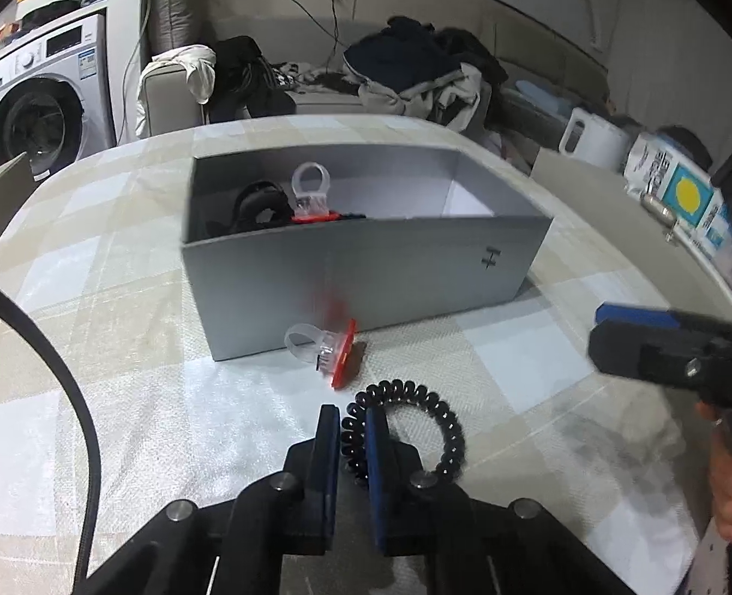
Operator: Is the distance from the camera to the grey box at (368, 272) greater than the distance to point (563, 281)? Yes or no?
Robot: No
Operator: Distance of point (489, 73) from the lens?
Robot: About 1171 millimeters
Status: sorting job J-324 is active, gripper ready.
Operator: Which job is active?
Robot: The active job is J-324.
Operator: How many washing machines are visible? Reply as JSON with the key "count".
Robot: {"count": 1}
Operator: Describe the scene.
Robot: A gripper reaches over a table with a checked cloth, towards a black coiled ring. Behind it are a red and clear pacifier-like item and an open grey box with a few small things inside. Further back are a sofa piled with clothes and a front-loading washer.
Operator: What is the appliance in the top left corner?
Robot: A front-loading washing machine
